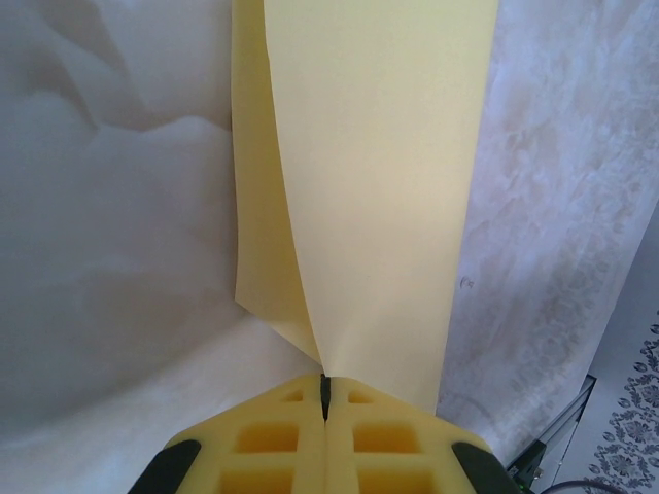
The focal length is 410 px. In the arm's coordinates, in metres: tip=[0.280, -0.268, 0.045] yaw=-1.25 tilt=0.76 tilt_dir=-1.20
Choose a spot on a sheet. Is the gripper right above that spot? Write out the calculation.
Sheet: at (381, 154)
Spot straight below the gripper: (250, 339)
Gap right in the picture ≈ 0.041 m
Gap up in the picture ≈ 0.048 m
Picture right, in the arm's axes = (cos(yaw), sin(yaw)) = (cos(-1.25), sin(-1.25)) = (0.315, -0.949)
Picture up, in the arm's axes = (-sin(yaw), cos(yaw)) = (0.949, 0.315)
Move = gap right · picture right + gap up · picture up = 0.041 · (0.315, -0.949) + 0.048 · (0.949, 0.315) = (0.058, -0.024) m
New position = tip + move = (0.280, -0.268) + (0.058, -0.024) = (0.338, -0.292) m
Distance to move = √(0.058² + (-0.024)²) = 0.063 m
Lined up (within 0.02 m)? 0.063 ≥ 0.02, so no
